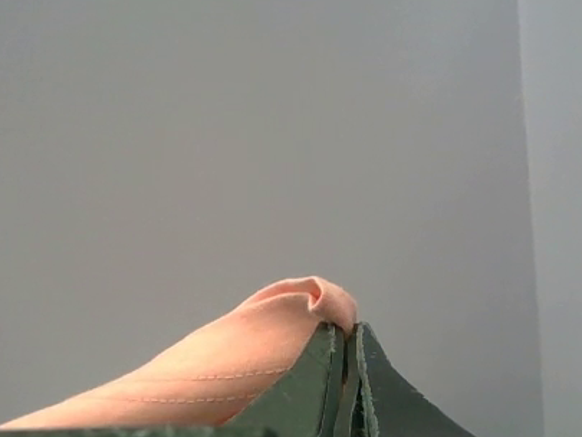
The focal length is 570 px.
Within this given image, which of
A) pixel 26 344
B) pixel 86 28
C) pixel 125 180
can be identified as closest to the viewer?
pixel 86 28

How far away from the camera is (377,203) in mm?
762

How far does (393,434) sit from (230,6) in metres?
0.677

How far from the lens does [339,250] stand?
0.780 metres

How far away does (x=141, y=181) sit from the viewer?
741 mm

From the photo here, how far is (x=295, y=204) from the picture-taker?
0.757 metres

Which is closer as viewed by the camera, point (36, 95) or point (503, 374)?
point (36, 95)

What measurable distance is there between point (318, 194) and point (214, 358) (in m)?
0.597

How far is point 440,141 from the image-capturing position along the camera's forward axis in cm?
74.0

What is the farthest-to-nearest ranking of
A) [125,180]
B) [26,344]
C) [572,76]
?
[26,344] > [125,180] > [572,76]

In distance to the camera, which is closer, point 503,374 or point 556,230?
point 556,230

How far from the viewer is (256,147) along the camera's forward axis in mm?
733

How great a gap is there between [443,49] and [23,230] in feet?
1.903

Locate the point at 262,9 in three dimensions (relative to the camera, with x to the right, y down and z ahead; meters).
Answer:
(-0.032, -0.244, 0.687)

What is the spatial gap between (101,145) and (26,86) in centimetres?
10.3

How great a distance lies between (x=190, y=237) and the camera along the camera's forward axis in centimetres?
76.4

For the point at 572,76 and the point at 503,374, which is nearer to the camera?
the point at 572,76

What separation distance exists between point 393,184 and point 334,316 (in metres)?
0.626

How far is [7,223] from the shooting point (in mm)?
757

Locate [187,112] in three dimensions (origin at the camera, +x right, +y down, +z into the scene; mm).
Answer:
(-124, -128, 718)

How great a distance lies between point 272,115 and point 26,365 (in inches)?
19.58

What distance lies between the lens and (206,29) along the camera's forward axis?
691 millimetres

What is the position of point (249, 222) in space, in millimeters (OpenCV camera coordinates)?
(-53, 6, 760)
